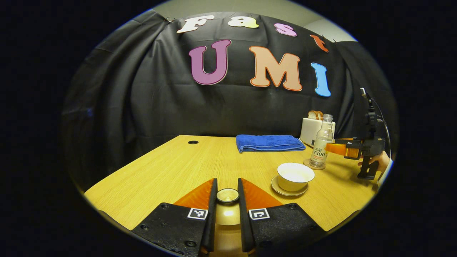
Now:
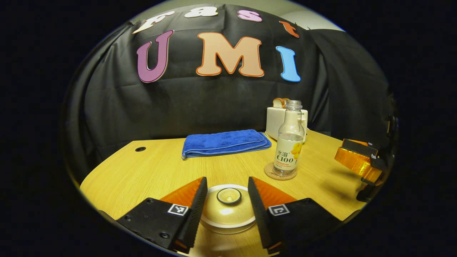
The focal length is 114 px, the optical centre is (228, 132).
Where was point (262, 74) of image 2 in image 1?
[300, 89]
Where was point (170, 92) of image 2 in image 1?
[225, 96]
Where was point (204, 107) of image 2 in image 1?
[253, 112]
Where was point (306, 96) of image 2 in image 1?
[335, 110]
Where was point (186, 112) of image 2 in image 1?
[238, 115]
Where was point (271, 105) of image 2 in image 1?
[306, 116]
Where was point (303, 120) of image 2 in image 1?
[332, 129]
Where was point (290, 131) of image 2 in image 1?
[323, 135]
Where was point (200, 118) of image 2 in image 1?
[249, 121]
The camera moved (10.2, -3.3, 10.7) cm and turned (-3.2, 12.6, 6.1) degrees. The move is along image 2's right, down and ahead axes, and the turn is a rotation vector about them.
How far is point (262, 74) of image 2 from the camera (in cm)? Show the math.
Same point in image 1: (300, 89)
Lens distortion: too large to triangulate
Depth by eye: about 50.2 cm
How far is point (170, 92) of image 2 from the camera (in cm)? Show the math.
Same point in image 1: (225, 96)
Lens distortion: too large to triangulate
Depth by eye: about 45.7 cm
